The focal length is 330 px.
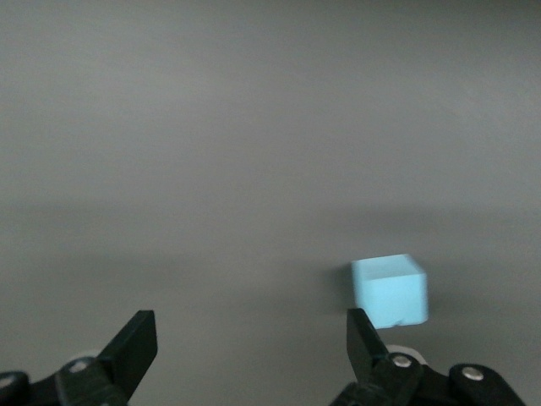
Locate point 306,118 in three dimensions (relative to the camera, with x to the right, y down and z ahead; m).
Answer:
(0.038, -0.100, 0.375)

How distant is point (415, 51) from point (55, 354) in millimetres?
595

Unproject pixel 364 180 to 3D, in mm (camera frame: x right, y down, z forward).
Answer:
(108, -31, 387)

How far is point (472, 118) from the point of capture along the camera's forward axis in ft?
1.212

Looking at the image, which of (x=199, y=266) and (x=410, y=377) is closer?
(x=410, y=377)

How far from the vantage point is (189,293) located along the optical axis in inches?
16.60

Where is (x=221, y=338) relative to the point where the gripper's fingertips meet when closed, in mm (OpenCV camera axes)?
(-59, 113, 269)

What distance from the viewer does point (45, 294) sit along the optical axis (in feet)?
1.399

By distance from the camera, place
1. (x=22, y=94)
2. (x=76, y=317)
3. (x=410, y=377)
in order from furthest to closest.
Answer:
(x=76, y=317) → (x=22, y=94) → (x=410, y=377)

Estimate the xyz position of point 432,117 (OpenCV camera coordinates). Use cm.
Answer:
(18.1, -10.2, 37.0)

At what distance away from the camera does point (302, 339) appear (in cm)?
43.1

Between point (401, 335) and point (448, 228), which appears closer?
point (448, 228)

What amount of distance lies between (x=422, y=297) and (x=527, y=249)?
16.4 centimetres

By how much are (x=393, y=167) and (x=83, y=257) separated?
40.0 cm

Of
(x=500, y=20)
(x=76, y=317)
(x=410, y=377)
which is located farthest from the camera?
(x=76, y=317)

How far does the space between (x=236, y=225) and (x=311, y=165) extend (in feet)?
0.381

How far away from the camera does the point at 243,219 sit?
15.77 inches

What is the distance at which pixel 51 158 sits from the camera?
390 mm

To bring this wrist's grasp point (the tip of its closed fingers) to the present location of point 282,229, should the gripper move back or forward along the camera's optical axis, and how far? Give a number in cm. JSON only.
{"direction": "forward", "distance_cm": 23.8}

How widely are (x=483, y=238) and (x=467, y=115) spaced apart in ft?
0.492

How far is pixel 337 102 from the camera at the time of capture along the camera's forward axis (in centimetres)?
37.0

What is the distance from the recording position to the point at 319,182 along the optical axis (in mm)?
389

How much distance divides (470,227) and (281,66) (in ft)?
0.973

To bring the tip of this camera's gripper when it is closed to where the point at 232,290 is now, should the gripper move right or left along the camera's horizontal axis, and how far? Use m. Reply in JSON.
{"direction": "left", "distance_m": 0.042}

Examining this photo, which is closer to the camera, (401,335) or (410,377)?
(410,377)

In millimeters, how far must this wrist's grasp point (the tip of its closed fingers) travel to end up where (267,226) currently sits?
240

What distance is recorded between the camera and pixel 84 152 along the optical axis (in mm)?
388
